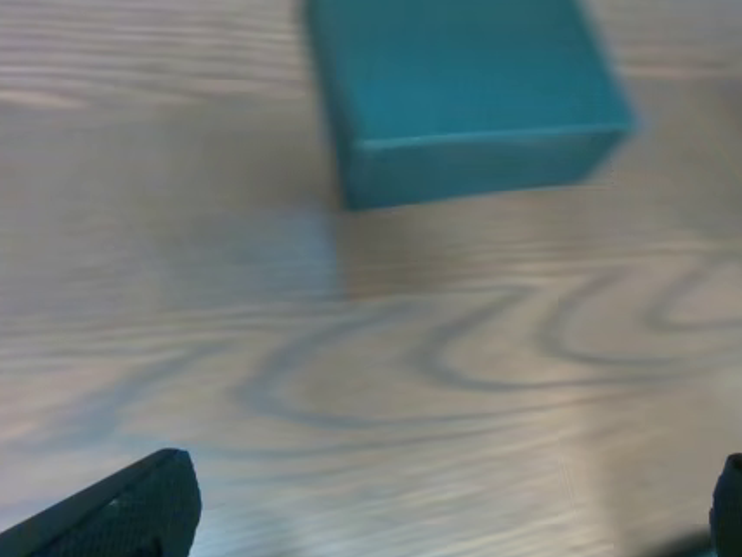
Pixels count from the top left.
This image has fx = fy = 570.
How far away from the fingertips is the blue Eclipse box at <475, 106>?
302 mm away.
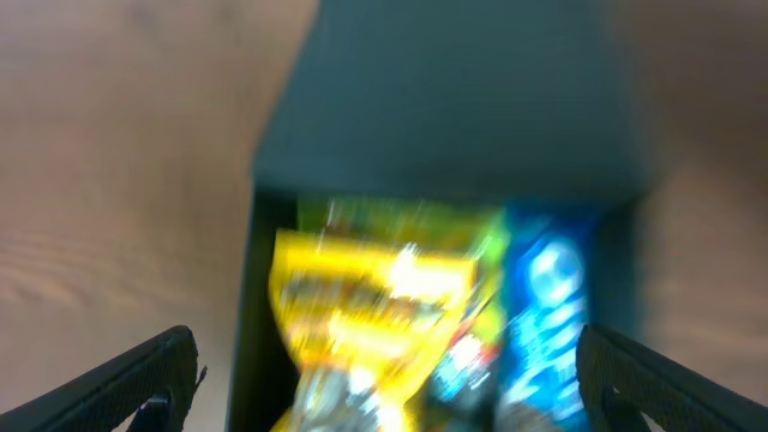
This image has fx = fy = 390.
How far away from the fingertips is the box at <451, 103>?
155 mm away.
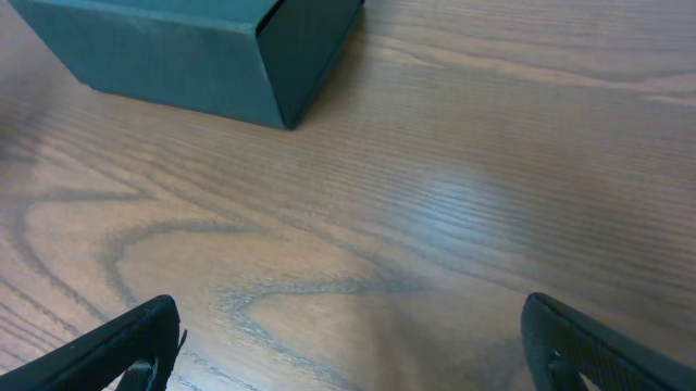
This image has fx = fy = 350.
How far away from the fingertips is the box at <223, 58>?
187 mm away.
